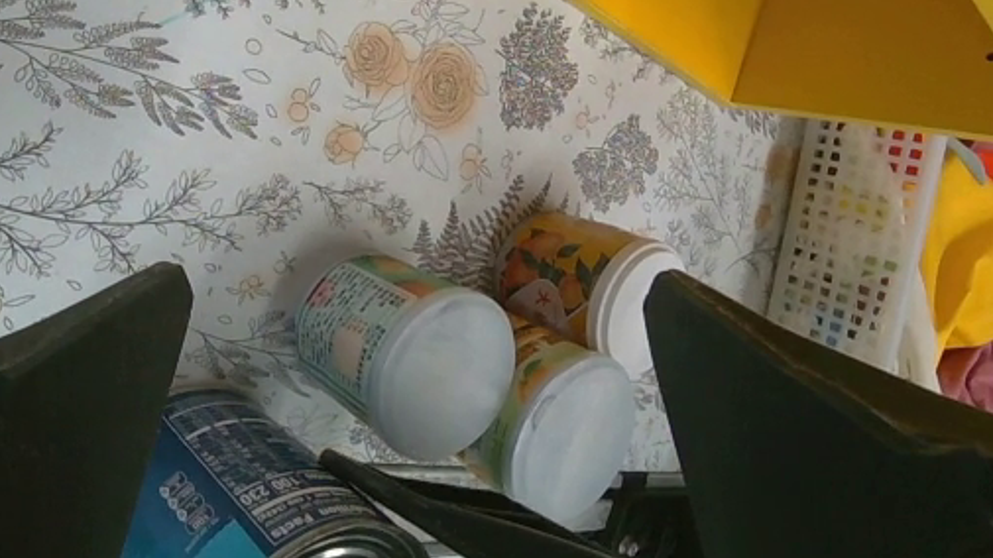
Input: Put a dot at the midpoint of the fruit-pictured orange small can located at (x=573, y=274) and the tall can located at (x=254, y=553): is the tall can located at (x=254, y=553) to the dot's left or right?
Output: left
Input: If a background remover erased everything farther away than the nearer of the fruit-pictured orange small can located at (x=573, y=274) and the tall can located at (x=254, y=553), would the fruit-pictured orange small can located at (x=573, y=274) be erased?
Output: yes
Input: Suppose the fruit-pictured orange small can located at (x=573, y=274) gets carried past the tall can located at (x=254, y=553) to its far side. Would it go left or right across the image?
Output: left
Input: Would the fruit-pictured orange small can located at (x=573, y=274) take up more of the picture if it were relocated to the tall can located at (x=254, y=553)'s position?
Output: yes
